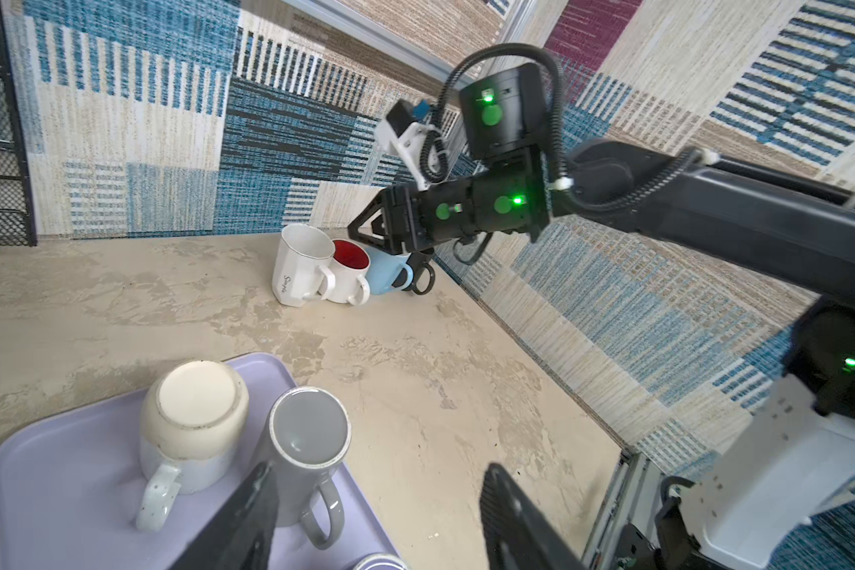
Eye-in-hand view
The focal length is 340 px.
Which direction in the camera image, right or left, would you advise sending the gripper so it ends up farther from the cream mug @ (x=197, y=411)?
right
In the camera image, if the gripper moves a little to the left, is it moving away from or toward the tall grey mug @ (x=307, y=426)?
toward
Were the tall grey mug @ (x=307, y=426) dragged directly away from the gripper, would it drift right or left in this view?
left
